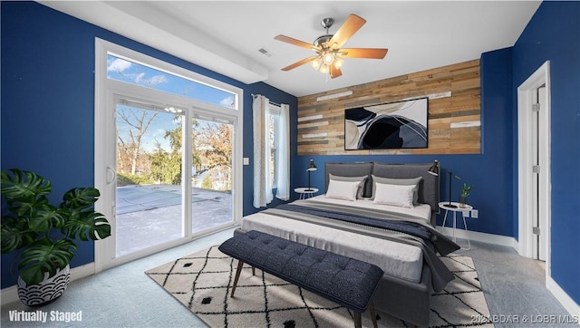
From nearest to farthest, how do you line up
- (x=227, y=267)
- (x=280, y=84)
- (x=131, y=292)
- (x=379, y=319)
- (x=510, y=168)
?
(x=379, y=319) < (x=131, y=292) < (x=227, y=267) < (x=510, y=168) < (x=280, y=84)

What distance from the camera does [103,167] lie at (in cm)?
248

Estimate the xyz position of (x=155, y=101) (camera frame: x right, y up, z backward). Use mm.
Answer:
(-1706, 787, -2908)

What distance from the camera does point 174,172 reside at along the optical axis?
3.19 m

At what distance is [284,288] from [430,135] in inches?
130

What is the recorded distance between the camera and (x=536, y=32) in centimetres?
234

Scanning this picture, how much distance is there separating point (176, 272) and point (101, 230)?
824 millimetres

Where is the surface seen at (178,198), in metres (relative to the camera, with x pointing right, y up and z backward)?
(-1.58, -0.50, -3.26)

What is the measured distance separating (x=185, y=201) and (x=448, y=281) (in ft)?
10.2

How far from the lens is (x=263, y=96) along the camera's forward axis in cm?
433

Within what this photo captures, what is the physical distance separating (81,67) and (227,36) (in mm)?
1555

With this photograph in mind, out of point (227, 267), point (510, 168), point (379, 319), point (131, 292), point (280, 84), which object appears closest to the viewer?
point (379, 319)

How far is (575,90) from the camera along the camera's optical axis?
175 cm

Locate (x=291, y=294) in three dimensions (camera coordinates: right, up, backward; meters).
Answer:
(0.01, -1.16, -2.02)

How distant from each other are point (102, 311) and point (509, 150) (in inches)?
190

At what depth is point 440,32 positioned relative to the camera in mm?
2688

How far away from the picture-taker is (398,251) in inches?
68.6

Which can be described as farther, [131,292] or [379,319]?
[131,292]

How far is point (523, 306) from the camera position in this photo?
1848mm

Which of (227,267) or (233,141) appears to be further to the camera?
(233,141)

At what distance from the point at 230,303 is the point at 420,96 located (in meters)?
4.01

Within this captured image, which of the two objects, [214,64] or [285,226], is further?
[214,64]

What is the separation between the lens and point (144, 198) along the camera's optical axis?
9.73 feet
